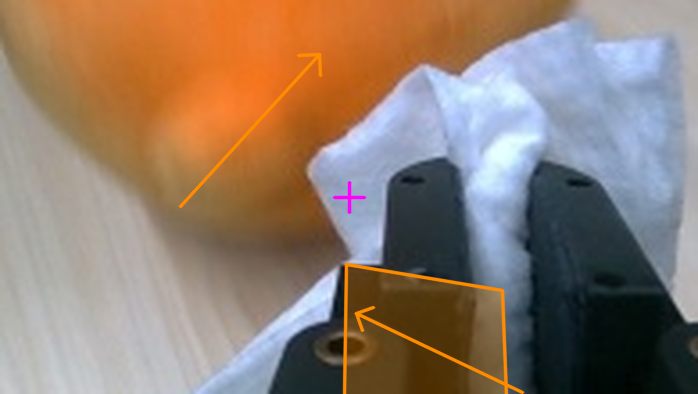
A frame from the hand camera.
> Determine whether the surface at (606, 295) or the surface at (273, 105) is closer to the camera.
surface at (606, 295)
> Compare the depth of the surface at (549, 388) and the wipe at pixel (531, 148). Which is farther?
wipe at pixel (531, 148)
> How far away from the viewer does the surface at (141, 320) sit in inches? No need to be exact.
8
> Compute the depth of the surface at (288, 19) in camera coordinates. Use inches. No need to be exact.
6
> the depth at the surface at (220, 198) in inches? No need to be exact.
6
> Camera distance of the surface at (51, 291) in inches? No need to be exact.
8
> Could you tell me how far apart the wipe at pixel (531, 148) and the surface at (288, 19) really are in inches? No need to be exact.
2
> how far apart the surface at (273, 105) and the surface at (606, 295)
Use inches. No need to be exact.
3
